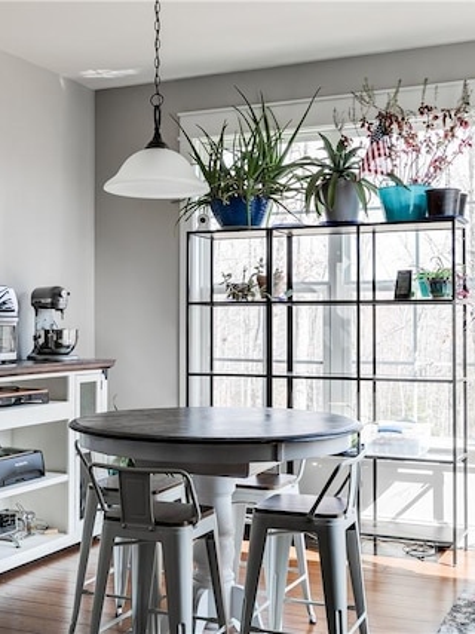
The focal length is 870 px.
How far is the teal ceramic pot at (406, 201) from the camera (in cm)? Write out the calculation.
Edge pixels: (380, 201), (426, 201)
Actual span ≈ 23.4 cm
Span in pixels = 426 - 380 = 46 px
Depth = focal length × actual span / span in pixels = 870 × 23.4 / 46 = 442.6 cm
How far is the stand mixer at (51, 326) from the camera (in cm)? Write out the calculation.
Edge pixels: (54, 285), (54, 358)
Actual span ≈ 38.9 cm
Span in pixels = 358 - 285 = 73 px
Depth = focal length × actual span / span in pixels = 870 × 38.9 / 73 = 463.6 cm
